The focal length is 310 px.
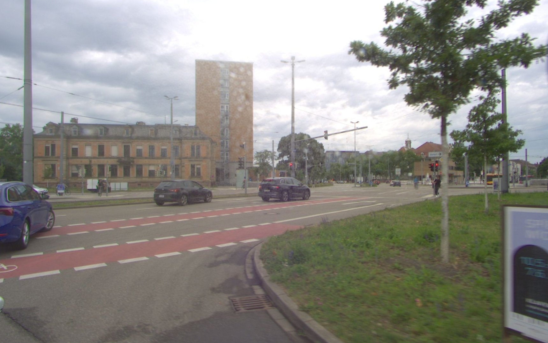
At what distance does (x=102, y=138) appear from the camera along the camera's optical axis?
69.2m

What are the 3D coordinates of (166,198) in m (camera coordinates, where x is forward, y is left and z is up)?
(16.91, 5.77, -1.37)

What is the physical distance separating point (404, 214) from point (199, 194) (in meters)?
11.6

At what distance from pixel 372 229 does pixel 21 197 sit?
894 cm

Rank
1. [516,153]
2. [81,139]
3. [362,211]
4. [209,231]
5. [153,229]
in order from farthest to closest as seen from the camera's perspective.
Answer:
[81,139]
[362,211]
[516,153]
[153,229]
[209,231]

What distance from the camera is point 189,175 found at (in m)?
70.7

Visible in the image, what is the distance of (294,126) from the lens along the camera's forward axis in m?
33.5

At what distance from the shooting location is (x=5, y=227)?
6.17 meters

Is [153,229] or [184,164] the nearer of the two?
[153,229]

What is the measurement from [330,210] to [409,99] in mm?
9614

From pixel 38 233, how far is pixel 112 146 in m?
67.5

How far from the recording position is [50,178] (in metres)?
66.9

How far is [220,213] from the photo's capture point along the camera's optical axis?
14.2 metres

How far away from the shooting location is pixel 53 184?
6699 centimetres

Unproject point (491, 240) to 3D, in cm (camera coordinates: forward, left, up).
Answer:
(721, -509, -155)

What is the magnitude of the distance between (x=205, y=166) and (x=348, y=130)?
47220 millimetres

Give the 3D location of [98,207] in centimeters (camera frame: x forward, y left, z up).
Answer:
(1661, 921, -180)

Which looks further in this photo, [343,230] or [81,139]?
[81,139]

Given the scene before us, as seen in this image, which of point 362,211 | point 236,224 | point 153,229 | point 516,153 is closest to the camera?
point 153,229

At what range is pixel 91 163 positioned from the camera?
59256mm

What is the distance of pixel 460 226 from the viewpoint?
9722 mm

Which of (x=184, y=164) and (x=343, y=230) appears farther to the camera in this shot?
(x=184, y=164)

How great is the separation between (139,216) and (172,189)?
14.1 feet
